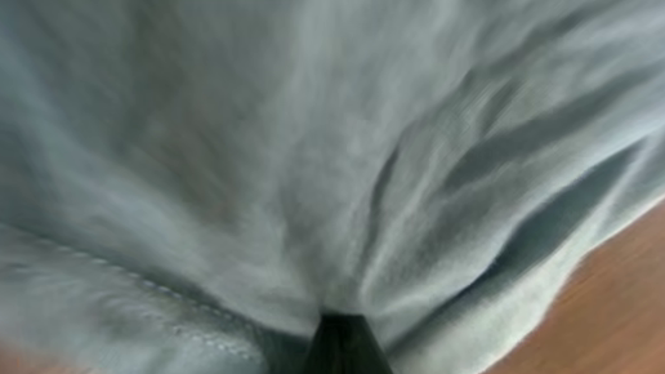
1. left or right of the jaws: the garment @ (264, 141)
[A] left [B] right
[A] left
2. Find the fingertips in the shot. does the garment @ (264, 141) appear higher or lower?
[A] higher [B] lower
[A] higher
